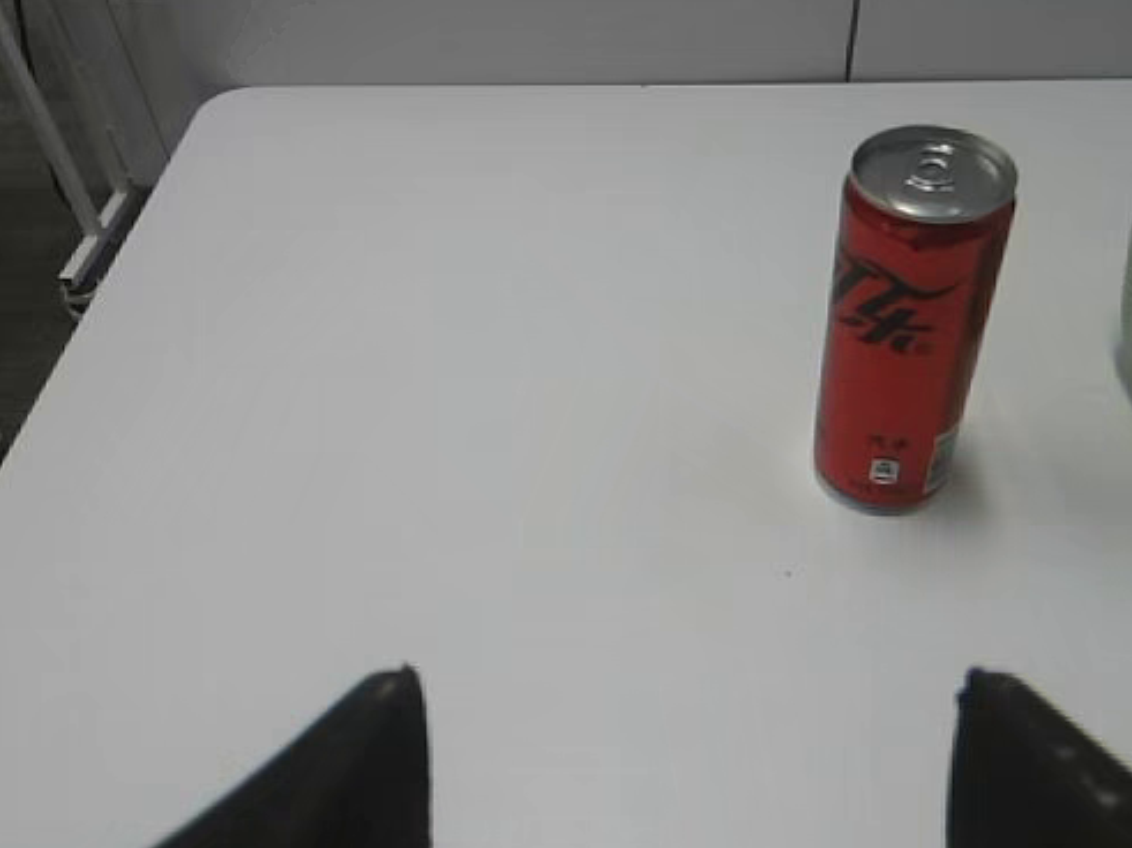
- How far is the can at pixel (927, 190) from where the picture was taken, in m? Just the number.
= 0.352
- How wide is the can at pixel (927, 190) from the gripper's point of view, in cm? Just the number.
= 5.1
